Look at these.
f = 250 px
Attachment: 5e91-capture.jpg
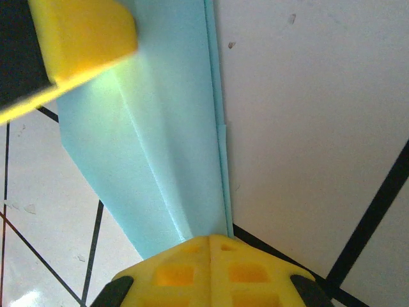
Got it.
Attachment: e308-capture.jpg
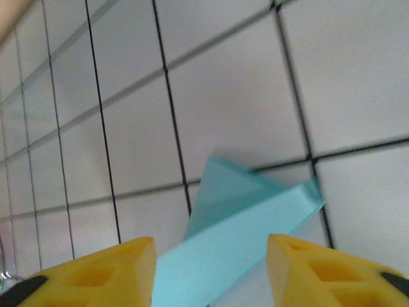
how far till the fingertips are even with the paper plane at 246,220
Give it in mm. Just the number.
60

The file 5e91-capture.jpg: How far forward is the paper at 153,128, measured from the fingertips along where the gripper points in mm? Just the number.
26

